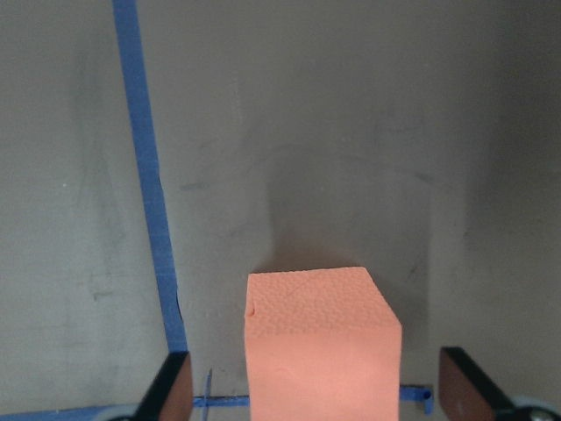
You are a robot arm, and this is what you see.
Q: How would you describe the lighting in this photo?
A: dim, with soft shadows
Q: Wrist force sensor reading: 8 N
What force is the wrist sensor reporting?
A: The wrist sensor is reporting a force of 8 N.
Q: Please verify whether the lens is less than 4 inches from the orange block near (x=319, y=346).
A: Nope.
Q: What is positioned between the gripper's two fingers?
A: an orange block
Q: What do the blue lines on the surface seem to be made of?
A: The blue lines seem to be made of adhesive tape.
